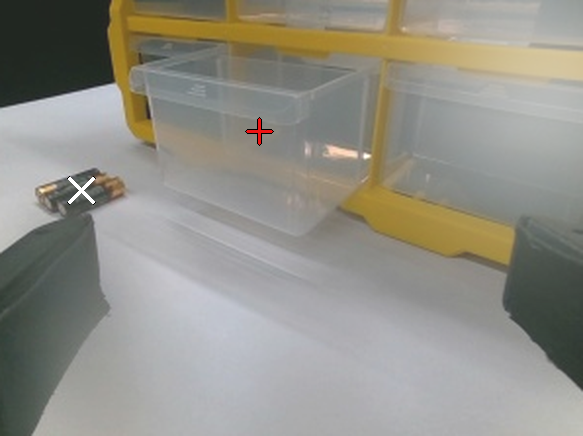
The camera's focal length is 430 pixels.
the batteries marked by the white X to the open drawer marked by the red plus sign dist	6.4 in
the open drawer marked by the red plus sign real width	5.2 in
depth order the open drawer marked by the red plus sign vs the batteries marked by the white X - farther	the batteries
